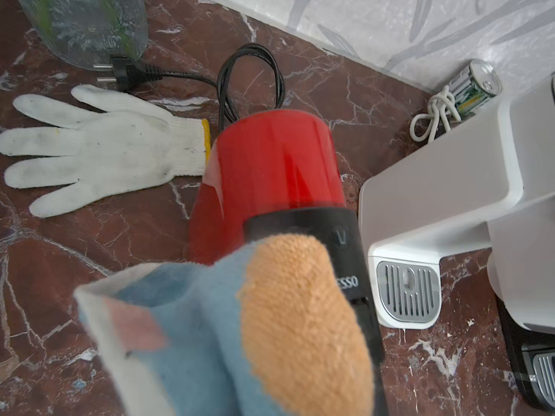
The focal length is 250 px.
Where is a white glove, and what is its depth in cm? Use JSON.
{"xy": [97, 154], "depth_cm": 28.1}
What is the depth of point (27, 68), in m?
0.288
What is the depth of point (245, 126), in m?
0.140
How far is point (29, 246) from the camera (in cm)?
24.8
